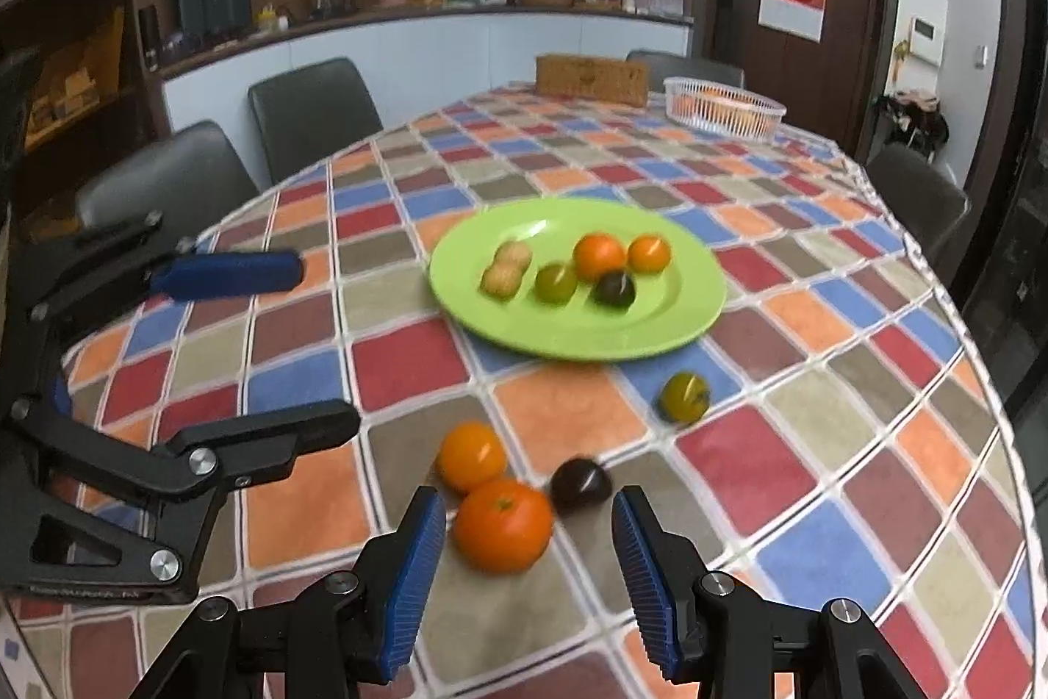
If this photo were cropped to just its right half, would most of the green fruit at (687, 394) survive the crop?
yes

If someone accidentally deleted half the image and the white basket at (707, 105) vanished, which half went, left or right?
right

